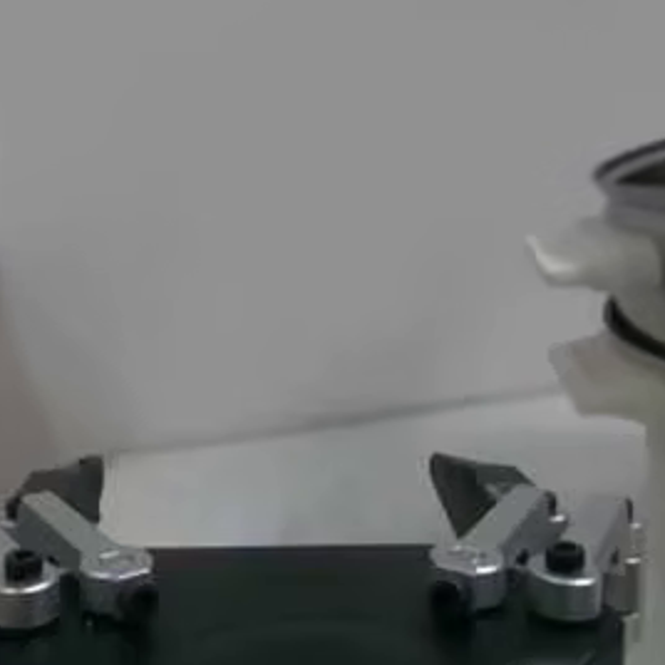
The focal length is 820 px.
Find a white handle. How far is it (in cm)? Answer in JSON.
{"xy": [601, 259], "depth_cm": 34.6}
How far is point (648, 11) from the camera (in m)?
0.634
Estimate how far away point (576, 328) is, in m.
0.693
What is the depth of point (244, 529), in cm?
57.6
